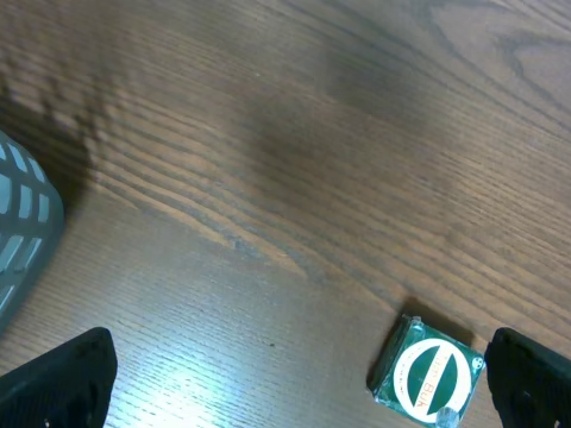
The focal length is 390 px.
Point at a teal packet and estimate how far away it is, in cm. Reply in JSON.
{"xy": [428, 367], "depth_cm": 26.8}
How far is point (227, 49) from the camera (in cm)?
31.4
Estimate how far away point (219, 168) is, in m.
0.299
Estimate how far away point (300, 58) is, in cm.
31.9
